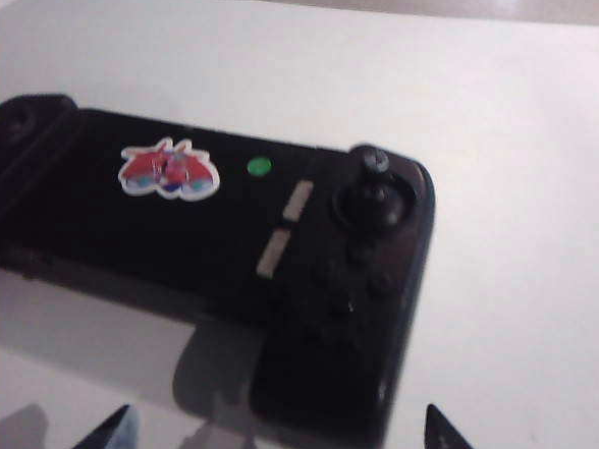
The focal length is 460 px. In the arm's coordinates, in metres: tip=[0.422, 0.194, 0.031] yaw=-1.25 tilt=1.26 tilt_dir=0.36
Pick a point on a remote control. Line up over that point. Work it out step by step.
Remote control: at (306, 236)
Where the gripper would land: below the picture
Gap right in the picture: about -0.001 m
Gap up in the picture: about 0.066 m
Picture right, in the arm's axes = (cos(yaw), sin(yaw)) = (cos(-1.25), sin(-1.25)) = (0.315, -0.949)
Picture up, in the arm's axes = (-sin(yaw), cos(yaw)) = (0.949, 0.315)
Move = gap right * picture right + gap up * picture up = -0.001 * (0.315, -0.949) + 0.066 * (0.949, 0.315) = (0.062, 0.022) m
Goal = tip + move = (0.422, 0.194) + (0.062, 0.022) = (0.484, 0.216) m
Length of the move = sqrt(0.062^2 + 0.022^2) = 0.066 m
Lined up to begin with (within 0.02 m)? 0.066 >= 0.02, so no
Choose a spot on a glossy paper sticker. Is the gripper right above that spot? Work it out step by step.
Glossy paper sticker: at (178, 170)
Where the gripper would land: below the picture
Gap right in the picture: about -0.057 m
Gap up in the picture: about 0.108 m
Picture right, in the arm's axes = (cos(yaw), sin(yaw)) = (cos(-1.25), sin(-1.25)) = (0.315, -0.949)
Picture up, in the arm's axes = (-sin(yaw), cos(yaw)) = (0.949, 0.315)
Move = gap right * picture right + gap up * picture up = -0.057 * (0.315, -0.949) + 0.108 * (0.949, 0.315) = (0.085, 0.088) m
Goal = tip + move = (0.422, 0.194) + (0.085, 0.088) = (0.507, 0.282) m
Length of the move = sqrt(0.085^2 + 0.088^2) = 0.122 m
Lined up (within 0.02 m)? 0.122 >= 0.02, so no
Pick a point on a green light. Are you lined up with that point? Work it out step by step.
Green light: at (260, 165)
Where the gripper would land: below the picture
Gap right in the picture: about -0.023 m
Gap up in the picture: about 0.109 m
Picture right, in the arm's axes = (cos(yaw), sin(yaw)) = (cos(-1.25), sin(-1.25)) = (0.315, -0.949)
Picture up, in the arm's axes = (-sin(yaw), cos(yaw)) = (0.949, 0.315)
Move = gap right * picture right + gap up * picture up = -0.023 * (0.315, -0.949) + 0.109 * (0.949, 0.315) = (0.096, 0.056) m
Goal = tip + move = (0.422, 0.194) + (0.096, 0.056) = (0.518, 0.250) m
Length of the move = sqrt(0.096^2 + 0.056^2) = 0.111 m
Lined up (within 0.02 m)? 0.111 >= 0.02, so no
